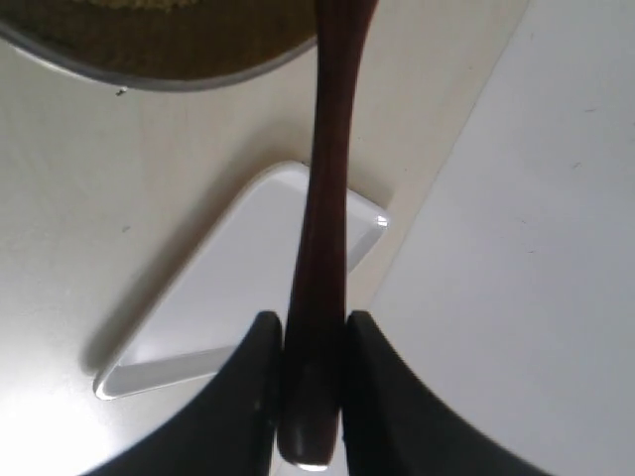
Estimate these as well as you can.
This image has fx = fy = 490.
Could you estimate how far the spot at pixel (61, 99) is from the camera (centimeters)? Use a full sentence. In camera coordinates, the spot at pixel (61, 99) has a depth of 16.8 cm.
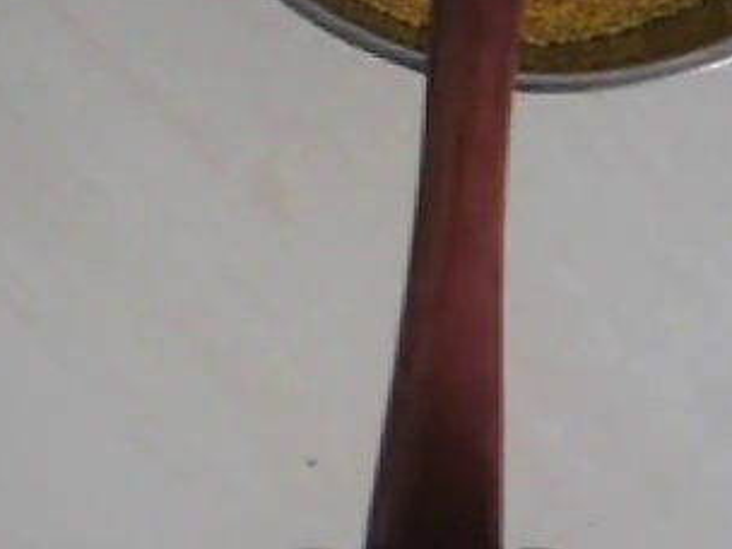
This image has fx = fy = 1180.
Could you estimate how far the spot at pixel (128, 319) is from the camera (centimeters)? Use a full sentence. In camera coordinates, the spot at pixel (128, 319) has a depth of 25.9 cm.
